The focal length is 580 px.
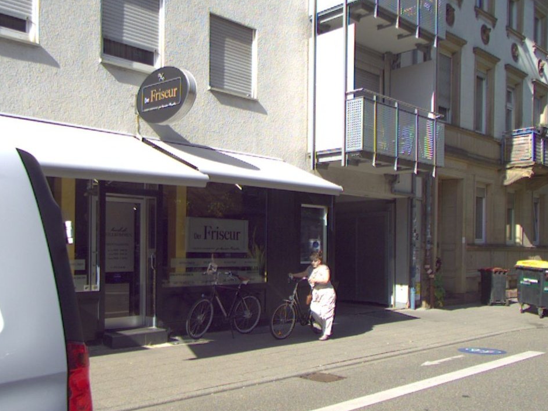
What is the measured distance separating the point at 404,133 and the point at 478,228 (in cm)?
690

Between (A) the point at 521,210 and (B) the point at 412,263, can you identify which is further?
(A) the point at 521,210

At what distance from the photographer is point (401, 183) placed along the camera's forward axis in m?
15.1

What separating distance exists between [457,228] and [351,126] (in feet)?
24.1

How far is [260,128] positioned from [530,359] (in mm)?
5853

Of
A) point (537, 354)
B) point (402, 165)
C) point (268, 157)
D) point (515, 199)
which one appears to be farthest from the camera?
point (515, 199)

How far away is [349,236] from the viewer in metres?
16.6

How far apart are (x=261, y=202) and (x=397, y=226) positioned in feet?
17.5

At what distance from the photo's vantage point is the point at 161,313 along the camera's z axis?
9.34 metres

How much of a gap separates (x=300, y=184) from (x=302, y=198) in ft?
8.03

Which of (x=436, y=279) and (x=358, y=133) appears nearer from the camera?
(x=358, y=133)

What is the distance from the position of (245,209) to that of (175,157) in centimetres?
336

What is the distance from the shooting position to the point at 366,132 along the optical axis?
11531 mm

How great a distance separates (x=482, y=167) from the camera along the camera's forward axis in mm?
18516

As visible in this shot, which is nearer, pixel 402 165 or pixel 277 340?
pixel 277 340

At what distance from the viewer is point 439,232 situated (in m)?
16.3

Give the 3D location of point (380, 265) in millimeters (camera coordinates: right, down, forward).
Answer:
(2795, 1572, 15954)

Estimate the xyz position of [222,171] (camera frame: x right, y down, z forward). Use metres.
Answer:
(-0.75, -0.47, 8.36)

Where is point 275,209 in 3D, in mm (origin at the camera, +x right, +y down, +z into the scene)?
(17, 91, 11535)

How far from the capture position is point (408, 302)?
15.4 metres

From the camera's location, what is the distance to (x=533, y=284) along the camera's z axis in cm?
1572

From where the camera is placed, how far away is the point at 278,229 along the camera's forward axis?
11.6 meters

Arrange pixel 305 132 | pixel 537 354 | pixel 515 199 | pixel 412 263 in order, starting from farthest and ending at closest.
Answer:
1. pixel 515 199
2. pixel 412 263
3. pixel 305 132
4. pixel 537 354
